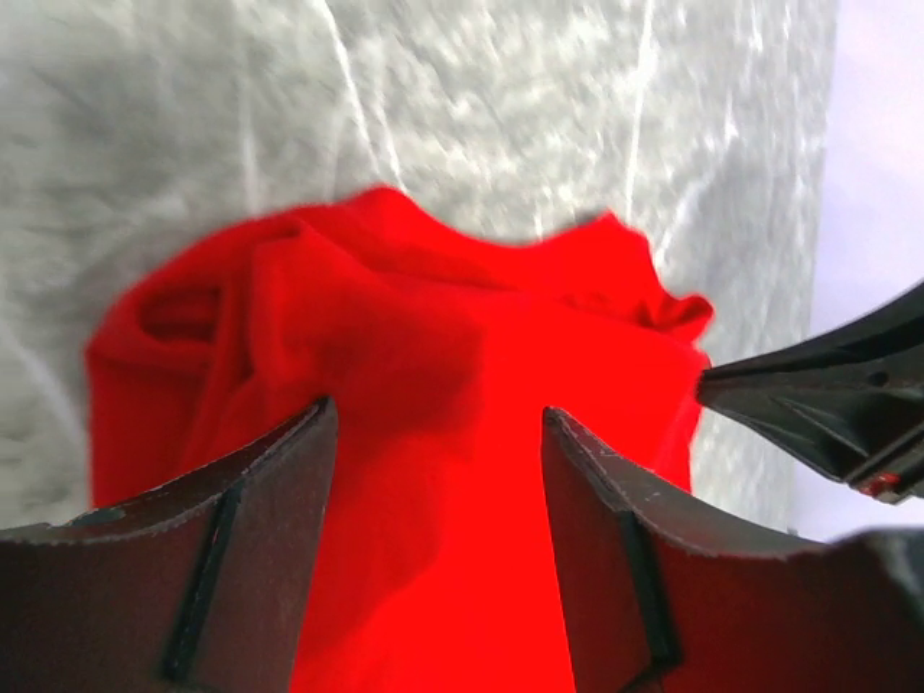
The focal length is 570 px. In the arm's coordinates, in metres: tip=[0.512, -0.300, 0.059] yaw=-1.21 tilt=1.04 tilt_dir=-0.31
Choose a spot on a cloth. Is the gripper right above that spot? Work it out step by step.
Cloth: pixel (441, 335)
Spot straight below the gripper: (369, 399)
Error right in the picture ≈ 0.023 m
Error up in the picture ≈ 0.018 m
Picture right, in the arm's axes = (cos(yaw), sin(yaw)) = (cos(-1.21), sin(-1.21)) = (0.353, -0.936)
Picture up, in the arm's axes = (-sin(yaw), cos(yaw)) = (0.936, 0.353)
Move = error right × picture right + error up × picture up = 0.023 × (0.353, -0.936) + 0.018 × (0.936, 0.353) = (0.025, -0.015) m
New position = tip + move = (0.512, -0.300) + (0.025, -0.015) = (0.537, -0.315) m
Distance to move = √(0.025² + (-0.015)²) = 0.029 m
Lined up (within 0.02 m)? 0.029 ≥ 0.02, so no
